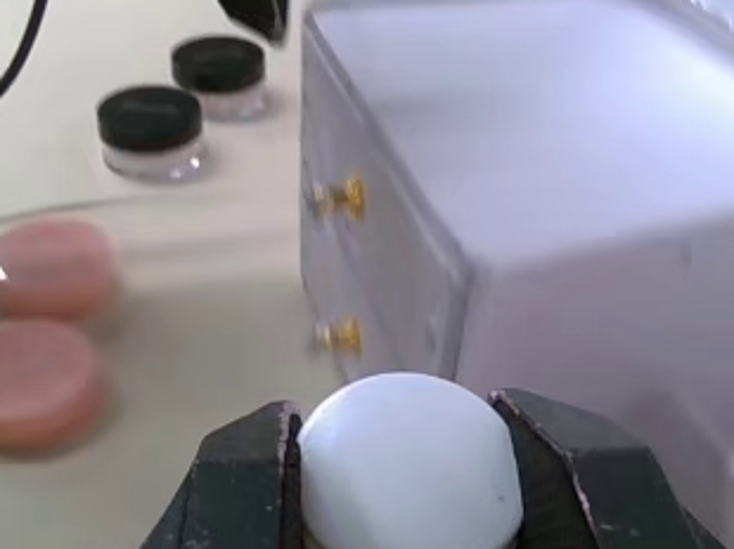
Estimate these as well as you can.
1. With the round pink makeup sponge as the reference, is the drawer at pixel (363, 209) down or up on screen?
up
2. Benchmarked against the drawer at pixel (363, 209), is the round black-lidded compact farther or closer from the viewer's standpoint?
farther
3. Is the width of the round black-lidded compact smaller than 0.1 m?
Yes
